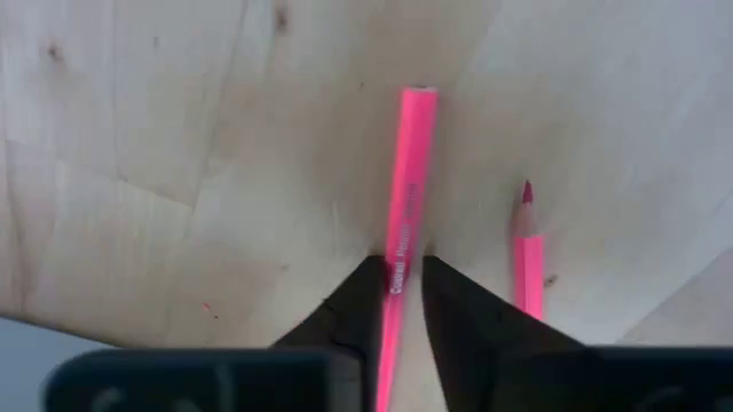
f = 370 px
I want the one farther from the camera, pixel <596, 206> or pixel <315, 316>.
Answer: pixel <596, 206>
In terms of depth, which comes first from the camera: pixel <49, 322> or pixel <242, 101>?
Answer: pixel <242, 101>
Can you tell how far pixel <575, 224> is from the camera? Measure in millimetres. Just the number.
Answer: 93
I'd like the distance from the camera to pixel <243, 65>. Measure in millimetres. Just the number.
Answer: 76
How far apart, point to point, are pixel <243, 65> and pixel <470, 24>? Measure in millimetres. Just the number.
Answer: 46
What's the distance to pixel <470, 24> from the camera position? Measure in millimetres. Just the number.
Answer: 72
